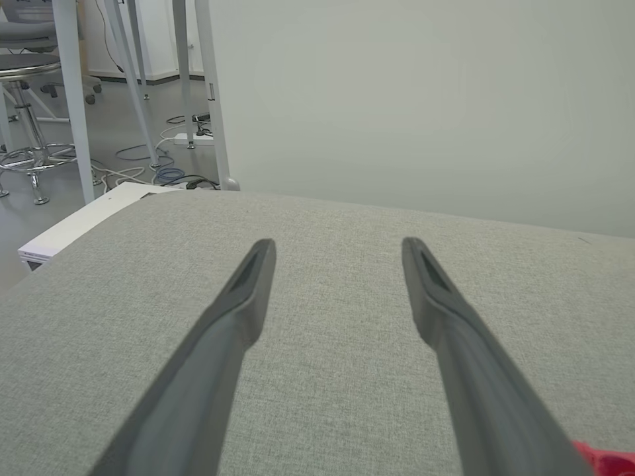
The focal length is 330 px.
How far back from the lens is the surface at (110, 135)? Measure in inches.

70.3 in

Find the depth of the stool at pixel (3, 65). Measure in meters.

0.955 m

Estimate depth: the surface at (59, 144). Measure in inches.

52.2 in

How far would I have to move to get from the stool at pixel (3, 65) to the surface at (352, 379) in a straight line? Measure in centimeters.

139.0 cm

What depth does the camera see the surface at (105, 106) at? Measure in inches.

90.4 in

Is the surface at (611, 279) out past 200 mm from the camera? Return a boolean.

true

